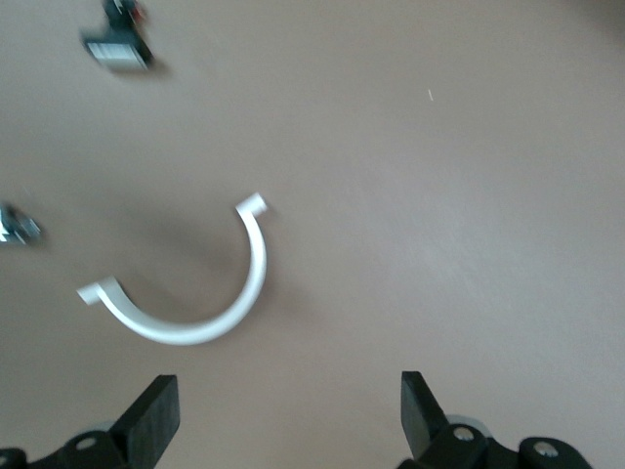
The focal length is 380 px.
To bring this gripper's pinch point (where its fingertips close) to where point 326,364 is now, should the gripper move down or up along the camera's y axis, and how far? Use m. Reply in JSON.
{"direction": "down", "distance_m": 0.065}

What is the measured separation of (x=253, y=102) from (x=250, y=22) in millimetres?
75

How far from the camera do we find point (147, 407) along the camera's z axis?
12.4cm

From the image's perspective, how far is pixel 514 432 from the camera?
0.392 metres

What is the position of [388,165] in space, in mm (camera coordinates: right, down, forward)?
(71, -72, 371)

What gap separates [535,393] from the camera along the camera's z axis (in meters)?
0.390

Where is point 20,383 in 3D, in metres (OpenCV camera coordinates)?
(-0.297, 0.146, 0.378)

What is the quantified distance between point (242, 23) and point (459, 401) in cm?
43.3

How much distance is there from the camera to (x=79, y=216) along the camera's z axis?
36.7 cm

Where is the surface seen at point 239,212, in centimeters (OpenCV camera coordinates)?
(-7.1, -2.5, 35.4)

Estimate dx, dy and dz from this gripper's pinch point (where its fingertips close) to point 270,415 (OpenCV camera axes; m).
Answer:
(-0.035, 0.119, 0.221)

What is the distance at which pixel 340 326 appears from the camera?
0.381 m

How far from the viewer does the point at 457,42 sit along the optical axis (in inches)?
14.34

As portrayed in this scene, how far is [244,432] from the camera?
0.386 meters

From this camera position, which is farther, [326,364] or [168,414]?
[326,364]

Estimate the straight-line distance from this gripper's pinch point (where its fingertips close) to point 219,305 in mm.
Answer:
228

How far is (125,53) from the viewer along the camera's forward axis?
1.108 ft

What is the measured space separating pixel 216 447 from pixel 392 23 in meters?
0.458

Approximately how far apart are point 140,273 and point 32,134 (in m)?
0.167

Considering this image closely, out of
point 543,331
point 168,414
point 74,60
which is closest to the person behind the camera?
point 168,414

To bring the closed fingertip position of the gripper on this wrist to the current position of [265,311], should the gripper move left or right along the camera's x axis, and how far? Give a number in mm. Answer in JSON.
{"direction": "left", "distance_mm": 40}

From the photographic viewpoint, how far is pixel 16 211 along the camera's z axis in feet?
1.196

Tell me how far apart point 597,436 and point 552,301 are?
15.3 centimetres

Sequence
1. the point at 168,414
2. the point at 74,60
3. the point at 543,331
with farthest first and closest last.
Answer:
the point at 543,331 → the point at 74,60 → the point at 168,414

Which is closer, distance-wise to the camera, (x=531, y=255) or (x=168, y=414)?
(x=168, y=414)

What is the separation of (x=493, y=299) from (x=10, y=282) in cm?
48.3
